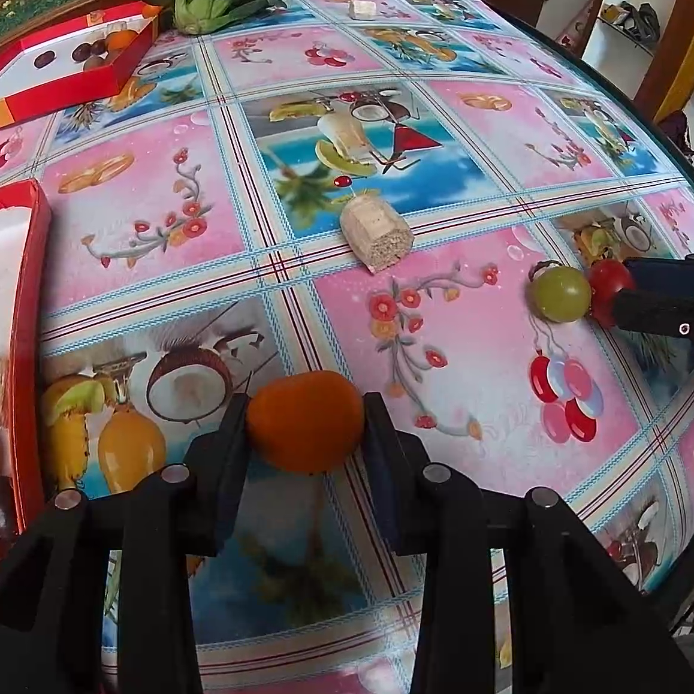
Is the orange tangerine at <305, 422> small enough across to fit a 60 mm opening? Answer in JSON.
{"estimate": true}
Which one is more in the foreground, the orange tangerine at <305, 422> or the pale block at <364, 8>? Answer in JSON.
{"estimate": "orange tangerine"}
